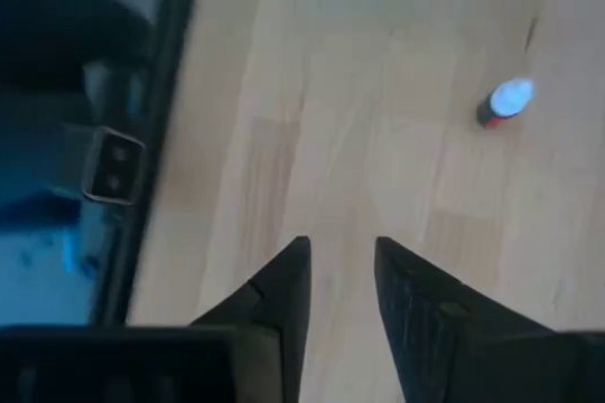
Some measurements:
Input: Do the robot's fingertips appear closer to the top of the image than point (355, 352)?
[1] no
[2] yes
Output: 2
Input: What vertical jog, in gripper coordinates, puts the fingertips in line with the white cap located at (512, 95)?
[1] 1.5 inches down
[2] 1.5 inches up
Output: 2
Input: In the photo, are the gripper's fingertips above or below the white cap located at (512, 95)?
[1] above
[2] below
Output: 2
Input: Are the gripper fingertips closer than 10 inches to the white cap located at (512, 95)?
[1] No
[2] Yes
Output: 2
